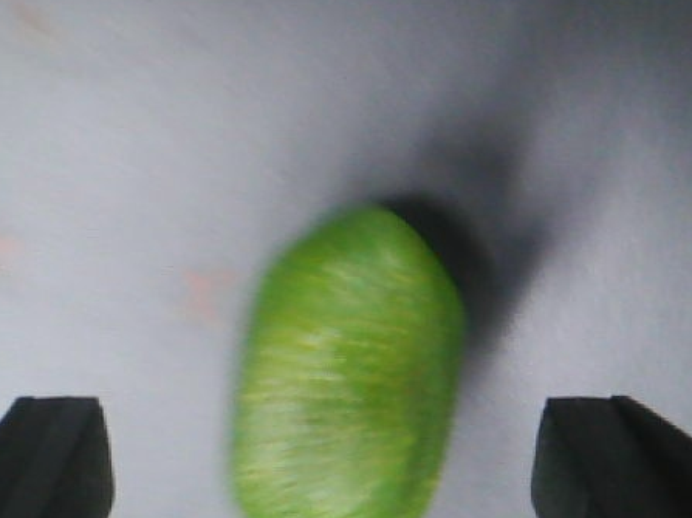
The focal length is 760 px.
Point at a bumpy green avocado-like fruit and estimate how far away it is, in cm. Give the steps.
Location: (355, 339)
Edge pixels: (240, 371), (452, 403)
Span in pixels = sqrt((452 - 240)**2 + (403 - 371)**2) = 214 px
Actual span ~ 4.3 cm
Depth = focal length * actual span / span in pixels = 760 * 4.3 / 214 = 15.3 cm
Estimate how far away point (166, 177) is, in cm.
18.2
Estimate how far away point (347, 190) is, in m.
0.179
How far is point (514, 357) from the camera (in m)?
0.185
